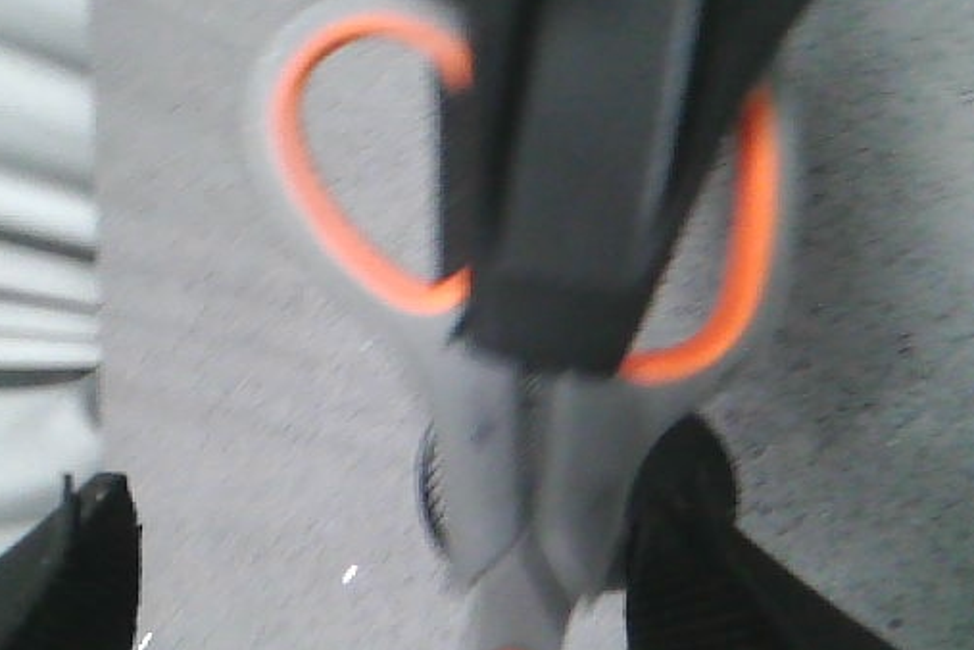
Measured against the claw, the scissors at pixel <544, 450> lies right.
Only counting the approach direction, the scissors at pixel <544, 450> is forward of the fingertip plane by 2.0 cm.
